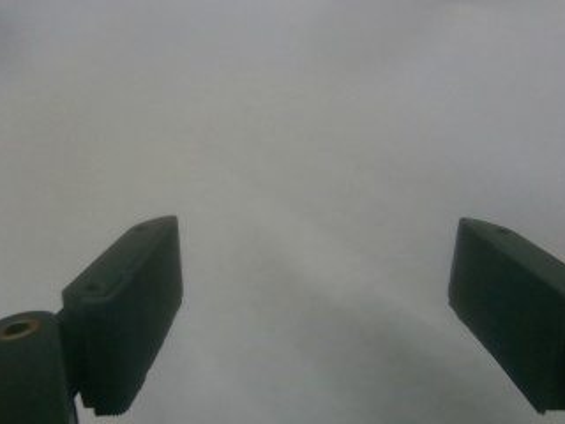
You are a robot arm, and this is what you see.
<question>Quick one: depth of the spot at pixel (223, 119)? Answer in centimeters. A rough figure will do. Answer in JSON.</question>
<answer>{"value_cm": 20}</answer>
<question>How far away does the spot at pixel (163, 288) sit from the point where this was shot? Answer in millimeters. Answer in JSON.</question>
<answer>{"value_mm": 85}</answer>
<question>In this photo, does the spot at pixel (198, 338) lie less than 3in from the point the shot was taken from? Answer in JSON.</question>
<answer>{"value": false}</answer>
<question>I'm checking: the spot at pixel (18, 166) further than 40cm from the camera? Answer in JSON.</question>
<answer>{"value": false}</answer>
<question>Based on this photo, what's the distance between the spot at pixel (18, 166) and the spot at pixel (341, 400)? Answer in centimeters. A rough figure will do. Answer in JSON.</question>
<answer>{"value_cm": 20}</answer>
